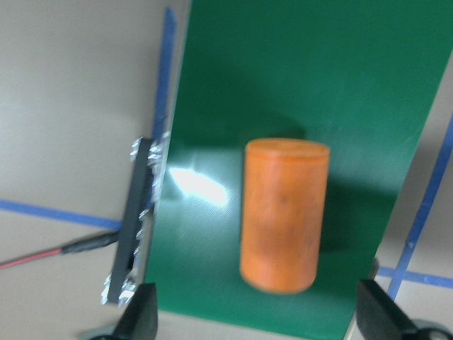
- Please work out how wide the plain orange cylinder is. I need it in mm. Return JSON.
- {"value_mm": 48}
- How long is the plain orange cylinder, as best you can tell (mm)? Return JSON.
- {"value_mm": 91}
